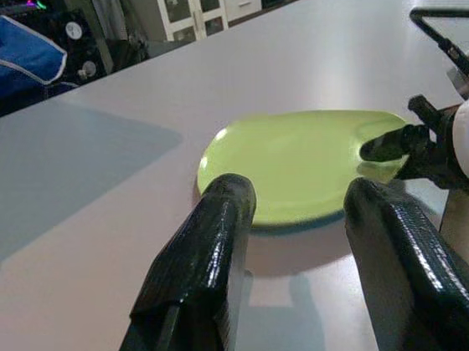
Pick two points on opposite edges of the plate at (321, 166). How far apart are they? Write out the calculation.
Actual size ~ 20.0 cm
Edge pixels: (197, 176), (405, 161)
Size in pixels = sqrt((405 - 197)**2 + (176 - 161)**2) = 209 px
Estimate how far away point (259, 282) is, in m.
0.242
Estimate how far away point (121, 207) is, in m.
0.335
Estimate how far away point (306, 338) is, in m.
0.204
